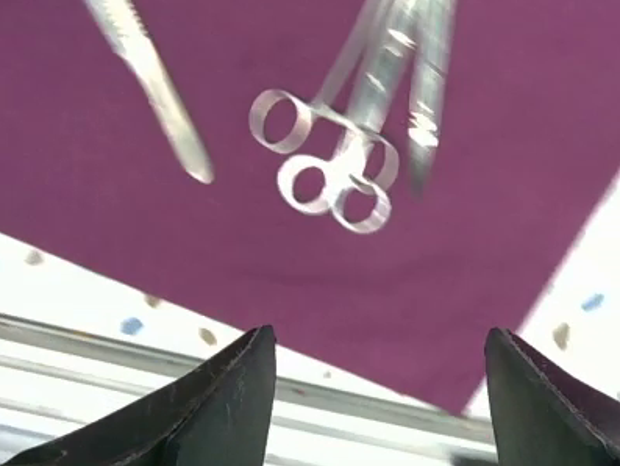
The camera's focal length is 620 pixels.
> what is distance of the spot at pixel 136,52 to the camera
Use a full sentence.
From the lens, the spot at pixel 136,52 is about 30.2 cm away.
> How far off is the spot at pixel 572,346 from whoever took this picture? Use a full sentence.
As far as I can tell, the spot at pixel 572,346 is 33.1 cm from the camera.
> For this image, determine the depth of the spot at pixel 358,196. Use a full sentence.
The spot at pixel 358,196 sits 31.3 cm from the camera.
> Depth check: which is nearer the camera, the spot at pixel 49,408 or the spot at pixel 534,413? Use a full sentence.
Depth-wise, of the spot at pixel 49,408 and the spot at pixel 534,413, the nearer is the spot at pixel 534,413.
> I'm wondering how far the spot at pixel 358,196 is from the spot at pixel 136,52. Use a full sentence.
The spot at pixel 136,52 and the spot at pixel 358,196 sit about 12.4 cm from each other.
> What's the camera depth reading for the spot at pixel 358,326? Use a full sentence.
The picture puts the spot at pixel 358,326 at a depth of 33.9 cm.
